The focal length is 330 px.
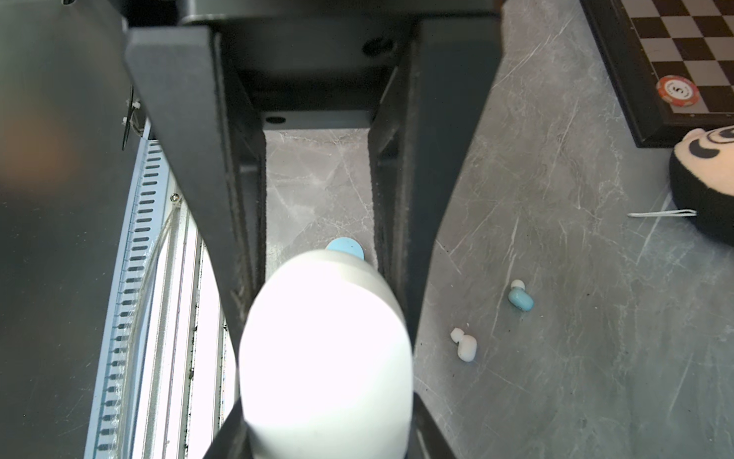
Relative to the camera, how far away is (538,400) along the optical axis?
1.027 feet

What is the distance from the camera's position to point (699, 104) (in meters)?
0.40

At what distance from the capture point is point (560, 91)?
0.45m

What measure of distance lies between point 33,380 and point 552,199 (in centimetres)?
55.1

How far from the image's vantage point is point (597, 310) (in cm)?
34.6

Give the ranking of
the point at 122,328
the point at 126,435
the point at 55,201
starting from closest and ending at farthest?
the point at 126,435 < the point at 122,328 < the point at 55,201

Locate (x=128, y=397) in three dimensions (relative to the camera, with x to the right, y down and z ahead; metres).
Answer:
(-0.220, 0.144, 0.288)

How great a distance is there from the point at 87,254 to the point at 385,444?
403 mm

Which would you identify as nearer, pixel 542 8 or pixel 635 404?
pixel 635 404

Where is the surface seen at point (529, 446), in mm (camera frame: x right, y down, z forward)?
(131, 167, 299)

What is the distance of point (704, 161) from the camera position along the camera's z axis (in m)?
0.34

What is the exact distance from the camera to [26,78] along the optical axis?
0.42 meters

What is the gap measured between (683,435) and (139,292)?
19.62 inches

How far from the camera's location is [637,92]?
0.42 m

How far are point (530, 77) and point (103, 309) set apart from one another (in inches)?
22.21

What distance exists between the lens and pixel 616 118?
43.6cm

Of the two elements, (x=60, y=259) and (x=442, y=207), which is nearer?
(x=442, y=207)
